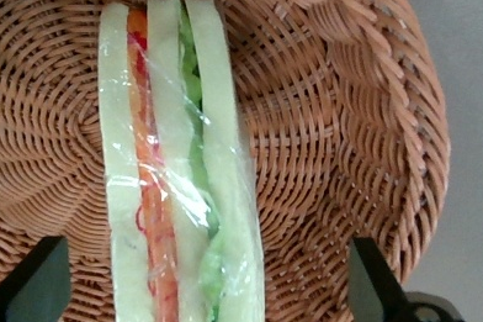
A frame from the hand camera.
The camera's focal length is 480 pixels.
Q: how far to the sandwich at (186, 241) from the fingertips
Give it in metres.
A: 0.01m.
